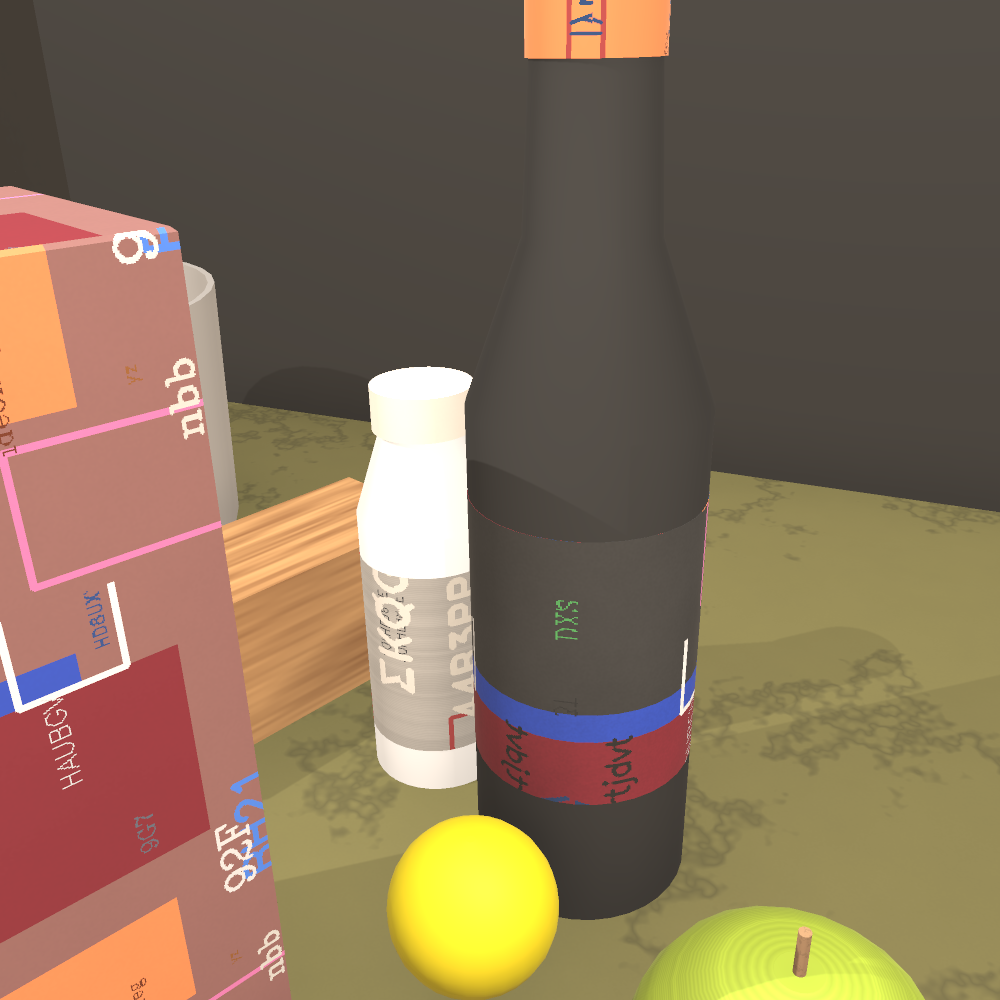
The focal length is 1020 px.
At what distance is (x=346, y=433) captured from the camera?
614 millimetres

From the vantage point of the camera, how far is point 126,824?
182 mm

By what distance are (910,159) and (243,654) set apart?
35.7cm

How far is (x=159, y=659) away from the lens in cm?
17.6

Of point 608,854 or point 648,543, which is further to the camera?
point 608,854

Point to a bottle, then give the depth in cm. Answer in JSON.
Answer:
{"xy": [590, 476], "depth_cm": 22.1}

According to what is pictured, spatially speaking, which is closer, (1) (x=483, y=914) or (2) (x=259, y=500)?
(1) (x=483, y=914)

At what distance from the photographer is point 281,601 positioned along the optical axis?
33.8 cm

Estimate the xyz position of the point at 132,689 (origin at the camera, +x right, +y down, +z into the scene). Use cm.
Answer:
(-6.3, 3.2, 17.4)

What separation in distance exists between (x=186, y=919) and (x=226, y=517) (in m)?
0.308

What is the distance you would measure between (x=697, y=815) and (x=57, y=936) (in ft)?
0.632

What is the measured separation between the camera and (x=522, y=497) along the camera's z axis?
0.228 m

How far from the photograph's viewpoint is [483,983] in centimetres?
23.5

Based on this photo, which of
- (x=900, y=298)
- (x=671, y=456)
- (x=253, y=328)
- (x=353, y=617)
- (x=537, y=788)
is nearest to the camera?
(x=671, y=456)

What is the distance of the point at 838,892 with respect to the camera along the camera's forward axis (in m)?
0.283

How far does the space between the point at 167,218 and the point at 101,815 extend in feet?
1.730

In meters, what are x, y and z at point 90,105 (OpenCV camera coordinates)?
(-0.250, -0.241, 0.622)

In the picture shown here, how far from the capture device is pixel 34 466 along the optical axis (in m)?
0.151
